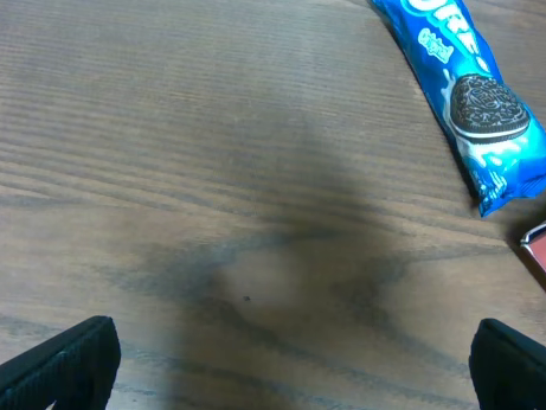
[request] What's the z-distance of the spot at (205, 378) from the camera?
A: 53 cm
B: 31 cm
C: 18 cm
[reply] C
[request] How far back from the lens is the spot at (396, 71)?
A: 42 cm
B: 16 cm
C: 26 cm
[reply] C
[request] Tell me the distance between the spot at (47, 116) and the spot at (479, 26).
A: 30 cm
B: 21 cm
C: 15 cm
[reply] A
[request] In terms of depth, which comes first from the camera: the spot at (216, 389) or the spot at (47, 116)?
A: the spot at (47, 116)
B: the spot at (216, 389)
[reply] B
